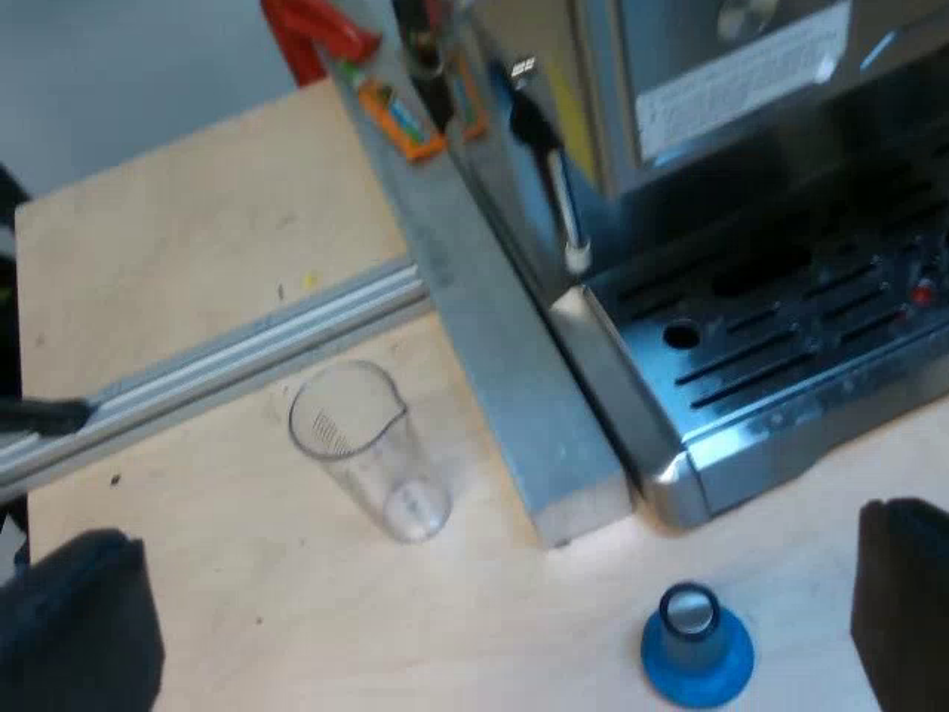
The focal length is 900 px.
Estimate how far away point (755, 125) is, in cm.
28.9
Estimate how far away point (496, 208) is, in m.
0.541
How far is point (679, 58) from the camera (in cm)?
25.7
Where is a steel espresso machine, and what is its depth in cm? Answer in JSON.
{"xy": [709, 178], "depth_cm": 46.7}
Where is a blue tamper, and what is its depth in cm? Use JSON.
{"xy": [697, 645], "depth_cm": 36.6}
